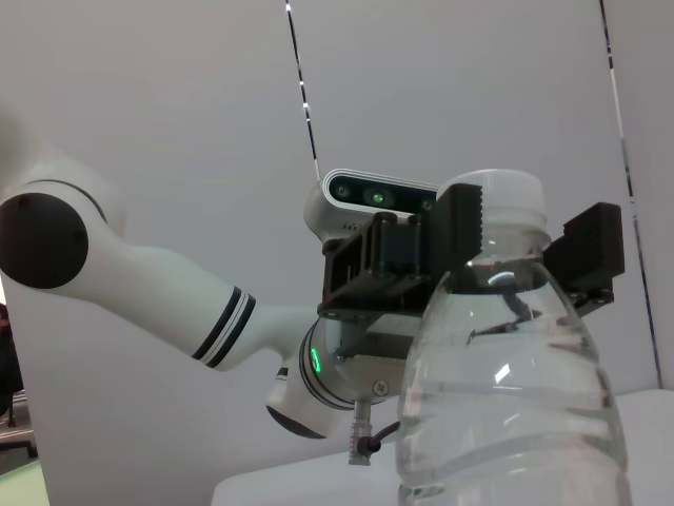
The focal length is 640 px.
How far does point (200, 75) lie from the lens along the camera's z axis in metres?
0.779

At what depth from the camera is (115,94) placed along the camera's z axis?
0.771 meters

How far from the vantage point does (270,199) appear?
797 millimetres

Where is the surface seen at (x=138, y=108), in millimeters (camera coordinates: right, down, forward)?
(-248, -177, 774)

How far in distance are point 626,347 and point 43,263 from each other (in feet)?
2.411

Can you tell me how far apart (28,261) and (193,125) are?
0.421 metres

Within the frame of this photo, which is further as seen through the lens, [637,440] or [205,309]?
[637,440]

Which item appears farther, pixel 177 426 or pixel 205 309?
pixel 177 426

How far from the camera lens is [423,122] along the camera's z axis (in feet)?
2.642

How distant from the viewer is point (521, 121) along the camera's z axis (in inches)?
32.19

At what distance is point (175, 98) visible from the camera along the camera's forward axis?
778 mm

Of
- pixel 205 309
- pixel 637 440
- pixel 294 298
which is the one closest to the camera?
pixel 205 309

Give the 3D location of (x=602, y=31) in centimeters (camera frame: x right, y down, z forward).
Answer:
(32.6, -28.1, 81.0)

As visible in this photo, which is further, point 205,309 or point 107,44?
point 107,44

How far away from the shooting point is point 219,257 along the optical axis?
0.795 metres

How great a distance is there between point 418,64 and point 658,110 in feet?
0.934

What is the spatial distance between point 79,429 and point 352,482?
0.342 metres

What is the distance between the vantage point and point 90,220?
16.16 inches

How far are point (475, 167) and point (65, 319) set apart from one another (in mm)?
540

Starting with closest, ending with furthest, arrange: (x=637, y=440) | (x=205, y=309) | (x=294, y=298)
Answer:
(x=205, y=309) → (x=637, y=440) → (x=294, y=298)

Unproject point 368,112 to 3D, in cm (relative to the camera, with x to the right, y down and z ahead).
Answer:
(3.0, -17.8, 79.8)

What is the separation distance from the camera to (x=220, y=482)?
0.780 m

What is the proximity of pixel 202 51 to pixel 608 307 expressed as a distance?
2.011 ft
